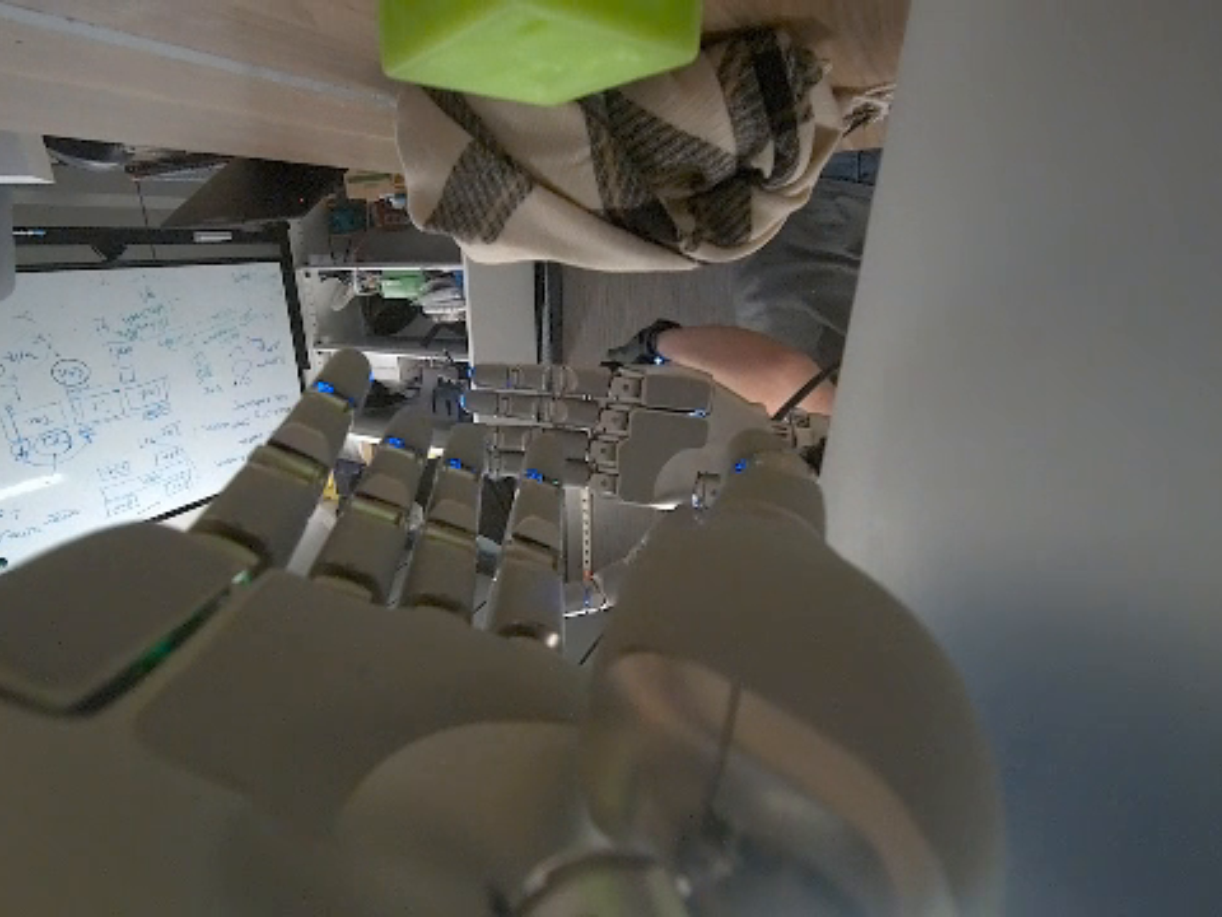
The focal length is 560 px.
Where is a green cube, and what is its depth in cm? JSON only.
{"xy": [538, 52], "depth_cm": 12.6}
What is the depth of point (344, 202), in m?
1.92
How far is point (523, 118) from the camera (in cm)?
29.7
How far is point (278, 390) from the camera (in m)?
1.90
